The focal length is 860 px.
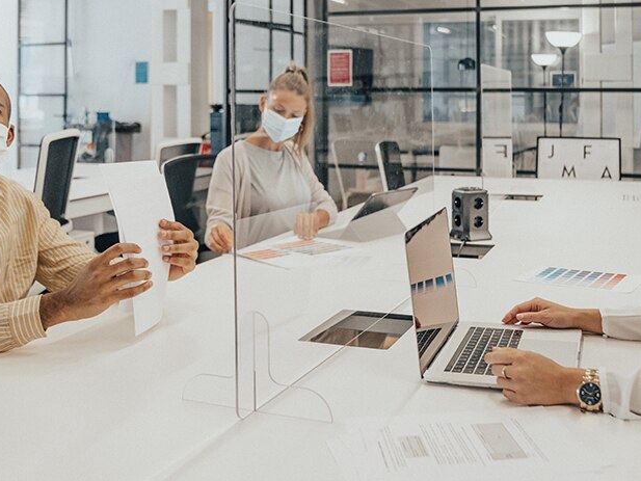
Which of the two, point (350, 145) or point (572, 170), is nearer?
point (350, 145)

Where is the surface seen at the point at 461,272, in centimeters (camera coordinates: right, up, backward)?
(38, -9, -235)

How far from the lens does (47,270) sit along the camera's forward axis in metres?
1.94

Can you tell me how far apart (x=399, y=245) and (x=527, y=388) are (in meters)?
0.46

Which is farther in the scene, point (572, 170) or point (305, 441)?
point (572, 170)

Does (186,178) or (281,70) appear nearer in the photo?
(281,70)

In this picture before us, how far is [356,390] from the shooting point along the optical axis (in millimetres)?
1429

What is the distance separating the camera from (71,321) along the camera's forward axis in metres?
1.69

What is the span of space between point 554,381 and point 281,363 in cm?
43

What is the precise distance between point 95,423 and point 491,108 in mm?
5742

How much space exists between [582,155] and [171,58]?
3.83 m

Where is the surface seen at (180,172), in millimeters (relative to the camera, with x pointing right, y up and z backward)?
(-512, 247, -3110)

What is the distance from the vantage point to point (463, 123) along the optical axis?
6.47 meters

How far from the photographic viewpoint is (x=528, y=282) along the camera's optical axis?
2238 mm

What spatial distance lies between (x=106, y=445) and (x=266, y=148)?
1.64ft

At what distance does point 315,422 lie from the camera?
128 cm

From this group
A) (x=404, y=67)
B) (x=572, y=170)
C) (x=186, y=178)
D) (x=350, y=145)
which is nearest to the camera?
(x=350, y=145)

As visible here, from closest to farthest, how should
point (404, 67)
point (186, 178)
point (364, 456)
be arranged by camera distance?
point (364, 456), point (404, 67), point (186, 178)

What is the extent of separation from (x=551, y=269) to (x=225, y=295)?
3.03ft

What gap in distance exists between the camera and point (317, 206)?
5.07 ft

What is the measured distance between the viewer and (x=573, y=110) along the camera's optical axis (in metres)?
6.55

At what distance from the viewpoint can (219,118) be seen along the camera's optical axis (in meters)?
7.32

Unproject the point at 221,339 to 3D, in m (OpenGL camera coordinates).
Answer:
(-0.19, -0.19, -1.69)
